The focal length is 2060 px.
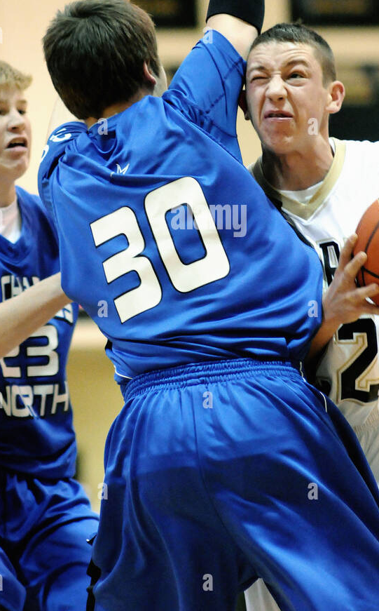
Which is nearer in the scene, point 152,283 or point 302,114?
point 152,283

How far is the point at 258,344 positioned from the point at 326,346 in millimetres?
1046

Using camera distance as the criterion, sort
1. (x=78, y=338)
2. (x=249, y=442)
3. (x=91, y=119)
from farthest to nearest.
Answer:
(x=78, y=338) > (x=91, y=119) > (x=249, y=442)

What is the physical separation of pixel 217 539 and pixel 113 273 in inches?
31.6

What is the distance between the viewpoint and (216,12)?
645cm

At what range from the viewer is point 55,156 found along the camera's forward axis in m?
6.35

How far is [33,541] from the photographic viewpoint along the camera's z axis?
25.0 feet

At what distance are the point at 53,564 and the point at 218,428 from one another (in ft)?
7.45

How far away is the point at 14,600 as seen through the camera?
7.03m

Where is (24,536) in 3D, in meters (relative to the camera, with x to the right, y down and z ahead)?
(-0.61, 0.85, 7.61)

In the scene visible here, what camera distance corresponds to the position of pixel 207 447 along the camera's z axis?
17.7ft

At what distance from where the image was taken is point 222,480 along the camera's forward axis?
541 centimetres

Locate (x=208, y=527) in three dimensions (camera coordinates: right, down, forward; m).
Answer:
(0.05, 0.60, 5.57)

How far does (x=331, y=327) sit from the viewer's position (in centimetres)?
600

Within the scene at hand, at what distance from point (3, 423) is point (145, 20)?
1.82 metres

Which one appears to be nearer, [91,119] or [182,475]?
[182,475]

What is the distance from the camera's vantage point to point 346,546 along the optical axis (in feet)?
18.0

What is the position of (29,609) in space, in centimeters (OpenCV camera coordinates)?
(-58, 110, 747)

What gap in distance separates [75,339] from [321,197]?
35.3 feet

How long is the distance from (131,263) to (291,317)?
1.55 feet

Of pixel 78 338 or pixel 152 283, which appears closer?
pixel 152 283

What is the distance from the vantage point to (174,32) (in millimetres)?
18802

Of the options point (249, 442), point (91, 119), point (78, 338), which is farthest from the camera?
point (78, 338)
